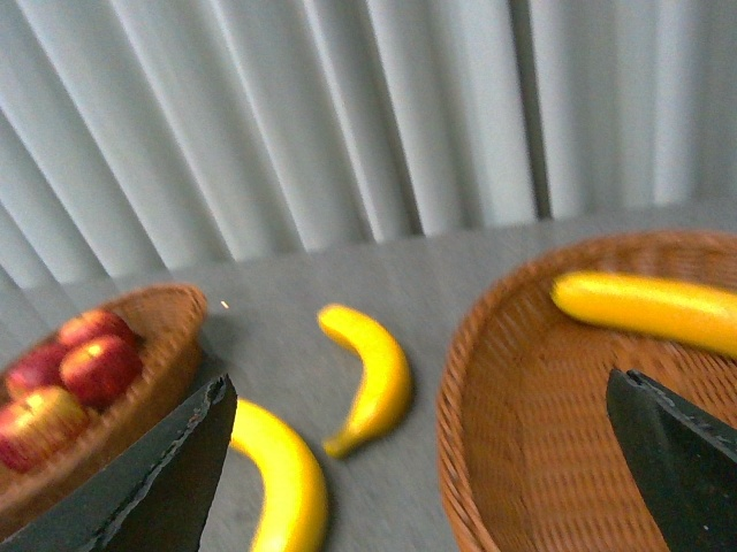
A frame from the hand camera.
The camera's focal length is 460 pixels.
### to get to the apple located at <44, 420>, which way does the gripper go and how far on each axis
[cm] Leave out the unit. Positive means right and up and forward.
-29.1, -23.2, 20.4

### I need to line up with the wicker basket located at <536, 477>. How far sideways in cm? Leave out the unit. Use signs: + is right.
9.4

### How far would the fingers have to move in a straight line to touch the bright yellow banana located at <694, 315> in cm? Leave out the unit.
29.9

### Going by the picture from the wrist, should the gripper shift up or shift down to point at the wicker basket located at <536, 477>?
down

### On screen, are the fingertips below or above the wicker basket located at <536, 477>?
above

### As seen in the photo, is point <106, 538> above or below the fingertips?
below

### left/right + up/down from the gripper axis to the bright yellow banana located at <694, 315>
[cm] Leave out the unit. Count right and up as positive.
21.3, -10.5

